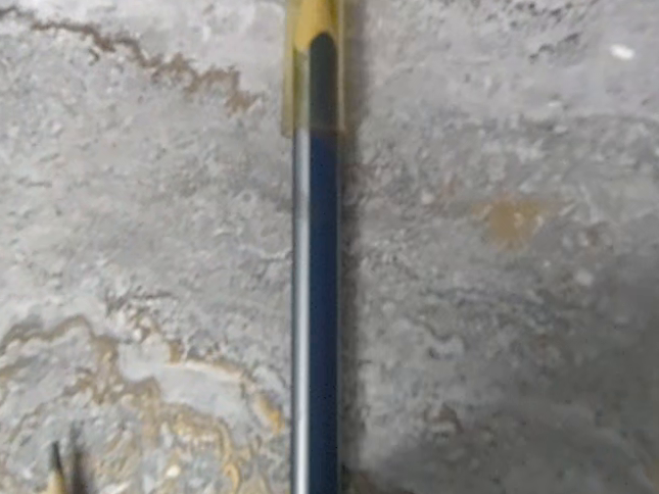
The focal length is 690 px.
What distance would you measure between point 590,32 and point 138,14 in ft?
0.244

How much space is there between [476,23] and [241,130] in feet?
0.132

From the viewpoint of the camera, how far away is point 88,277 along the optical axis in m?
0.116

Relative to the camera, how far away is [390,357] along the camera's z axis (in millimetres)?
103

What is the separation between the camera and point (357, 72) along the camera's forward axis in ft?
0.353

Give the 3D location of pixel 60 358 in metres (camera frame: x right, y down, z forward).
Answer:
(-0.045, 0.017, 0.116)

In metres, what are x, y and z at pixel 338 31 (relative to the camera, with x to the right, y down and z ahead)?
(0.001, -0.032, 0.108)

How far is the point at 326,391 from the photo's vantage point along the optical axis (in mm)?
102

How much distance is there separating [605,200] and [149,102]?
7.4 centimetres

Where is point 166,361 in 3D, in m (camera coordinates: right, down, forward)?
(-0.026, 0.017, 0.112)

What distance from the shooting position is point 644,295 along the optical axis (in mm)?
95

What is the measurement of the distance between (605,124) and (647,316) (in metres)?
0.026

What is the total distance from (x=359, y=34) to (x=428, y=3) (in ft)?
0.038

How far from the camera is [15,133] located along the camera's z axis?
0.401 feet

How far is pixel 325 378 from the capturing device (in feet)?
0.336

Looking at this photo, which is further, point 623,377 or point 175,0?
point 175,0

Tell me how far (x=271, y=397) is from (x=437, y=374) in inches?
1.02

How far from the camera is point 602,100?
3.87 inches

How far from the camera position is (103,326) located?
11.5 cm

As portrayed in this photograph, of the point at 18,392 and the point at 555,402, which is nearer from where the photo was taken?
the point at 555,402
